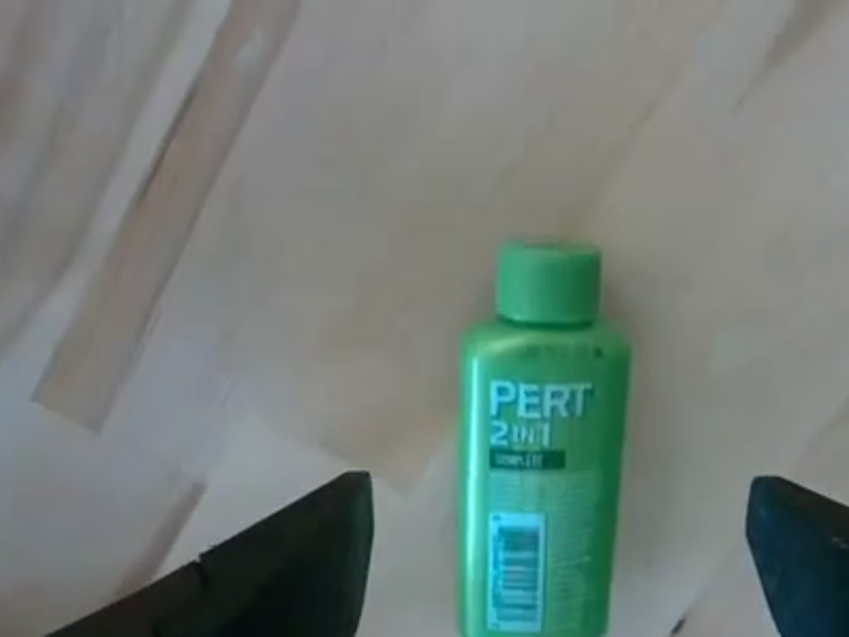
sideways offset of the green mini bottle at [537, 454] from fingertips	left: 0.001 meters
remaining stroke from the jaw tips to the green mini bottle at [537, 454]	0.039 meters
